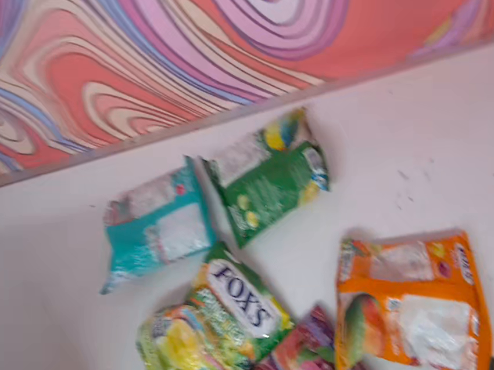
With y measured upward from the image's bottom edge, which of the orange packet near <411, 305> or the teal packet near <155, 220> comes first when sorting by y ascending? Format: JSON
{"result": "the orange packet"}
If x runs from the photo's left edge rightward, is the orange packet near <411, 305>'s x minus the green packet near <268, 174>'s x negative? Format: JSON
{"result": "no"}
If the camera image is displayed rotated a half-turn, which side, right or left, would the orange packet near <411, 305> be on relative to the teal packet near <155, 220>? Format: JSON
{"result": "left"}
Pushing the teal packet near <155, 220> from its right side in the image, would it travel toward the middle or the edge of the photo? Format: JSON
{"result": "the edge"}
